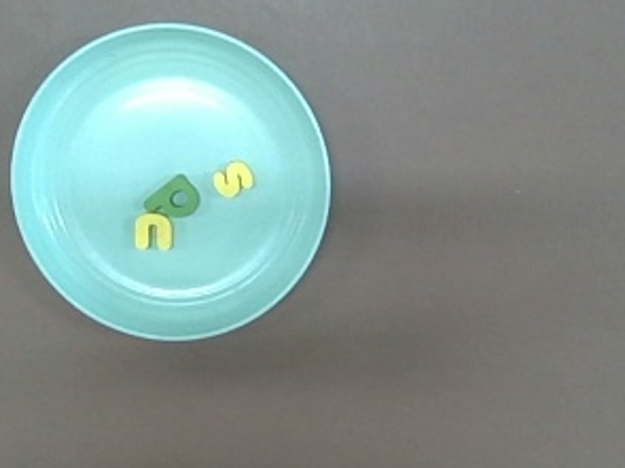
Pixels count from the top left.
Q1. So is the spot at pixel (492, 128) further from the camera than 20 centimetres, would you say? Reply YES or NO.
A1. YES

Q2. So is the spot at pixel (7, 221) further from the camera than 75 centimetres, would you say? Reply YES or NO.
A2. NO

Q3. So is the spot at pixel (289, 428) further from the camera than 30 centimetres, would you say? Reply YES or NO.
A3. YES

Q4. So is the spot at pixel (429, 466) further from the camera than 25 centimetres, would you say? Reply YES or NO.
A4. YES

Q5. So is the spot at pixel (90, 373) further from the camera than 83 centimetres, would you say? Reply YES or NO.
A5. NO

